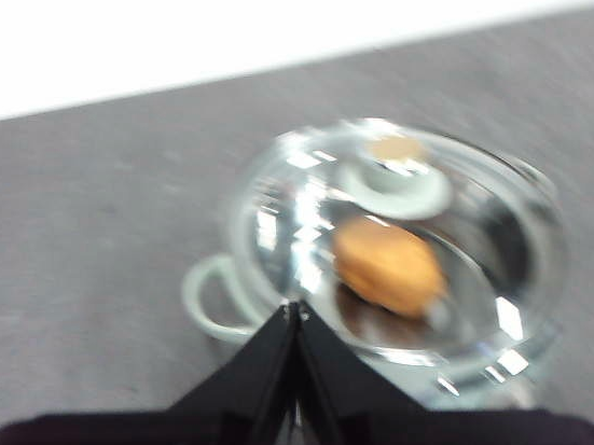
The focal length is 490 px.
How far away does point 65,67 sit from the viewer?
716 millimetres

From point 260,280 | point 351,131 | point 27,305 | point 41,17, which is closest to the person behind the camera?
point 260,280

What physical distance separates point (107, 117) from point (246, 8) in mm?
268

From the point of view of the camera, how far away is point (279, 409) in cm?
9.9

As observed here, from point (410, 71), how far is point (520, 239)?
50.0 centimetres

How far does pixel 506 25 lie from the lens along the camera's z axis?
0.908 meters

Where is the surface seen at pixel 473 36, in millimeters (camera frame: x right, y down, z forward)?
(315, -333, 877)

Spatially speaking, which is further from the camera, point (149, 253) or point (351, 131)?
point (149, 253)

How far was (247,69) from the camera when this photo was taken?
0.814 m

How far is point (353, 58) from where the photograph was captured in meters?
0.833

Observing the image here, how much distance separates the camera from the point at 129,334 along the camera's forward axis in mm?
449

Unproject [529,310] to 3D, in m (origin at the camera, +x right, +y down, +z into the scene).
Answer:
(0.141, 0.054, 0.300)

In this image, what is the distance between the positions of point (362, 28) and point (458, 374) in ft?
2.298

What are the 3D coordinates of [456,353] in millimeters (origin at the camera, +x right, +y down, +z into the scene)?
(89, 73, 274)

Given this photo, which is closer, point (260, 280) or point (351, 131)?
point (260, 280)

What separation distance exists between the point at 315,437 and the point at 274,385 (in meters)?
0.015

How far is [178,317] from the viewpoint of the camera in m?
0.462

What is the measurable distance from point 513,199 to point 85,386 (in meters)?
0.378

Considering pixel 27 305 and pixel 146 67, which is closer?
pixel 27 305

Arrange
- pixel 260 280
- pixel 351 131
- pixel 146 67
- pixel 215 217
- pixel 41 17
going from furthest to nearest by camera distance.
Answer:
pixel 146 67 → pixel 41 17 → pixel 215 217 → pixel 351 131 → pixel 260 280

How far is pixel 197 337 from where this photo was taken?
1.456 feet

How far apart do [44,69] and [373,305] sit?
1.937 feet

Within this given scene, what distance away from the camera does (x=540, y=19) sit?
3.014 feet
